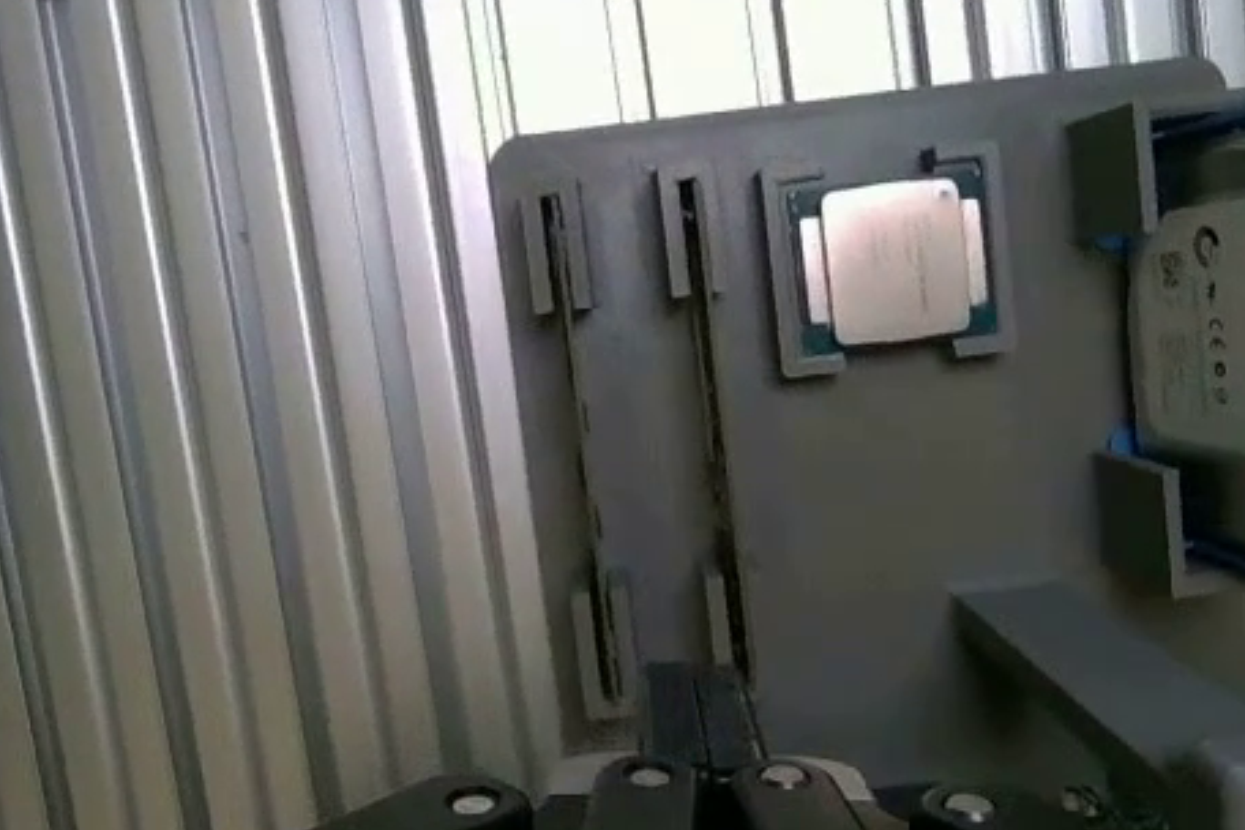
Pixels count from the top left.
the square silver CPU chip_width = 1.5 inches
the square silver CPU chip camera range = 11.3 inches
